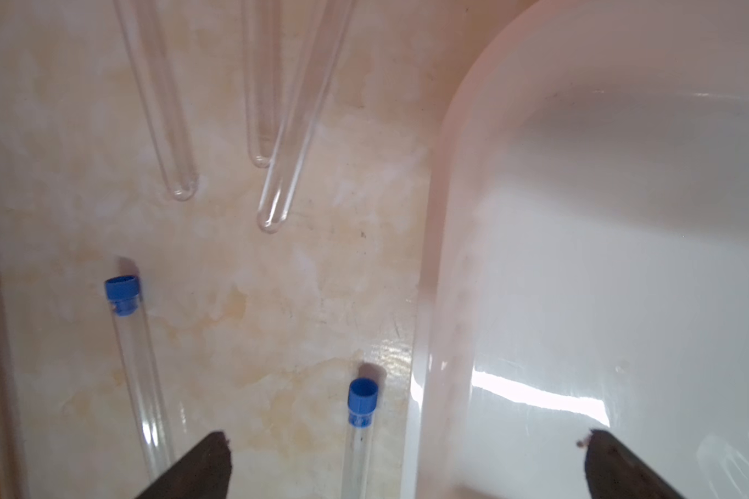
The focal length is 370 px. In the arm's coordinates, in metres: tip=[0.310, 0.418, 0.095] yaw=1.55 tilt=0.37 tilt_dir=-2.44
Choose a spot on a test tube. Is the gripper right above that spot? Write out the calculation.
Test tube: pixel (124, 286)
Going straight down, the gripper lands at: (450, 323)
Offset right in the picture ≈ -0.189 m
Offset up in the picture ≈ 0.004 m
Picture right, in the arm's axes = (cos(yaw), sin(yaw)) = (cos(1.55), sin(1.55)) = (0.021, 1.000)
Picture up, in the arm's axes = (-sin(yaw), cos(yaw)) = (-1.000, 0.021)
Move = offset right × picture right + offset up × picture up = -0.189 × (0.021, 1.000) + 0.004 × (-1.000, 0.021) = (-0.008, -0.189) m
Target = tip + move = (0.310, 0.418) + (-0.008, -0.189) = (0.302, 0.229) m
Distance to move = √((-0.008)² + (-0.189)²) = 0.189 m
Lined up (within 0.02 m)? 0.189 ≥ 0.02, so no
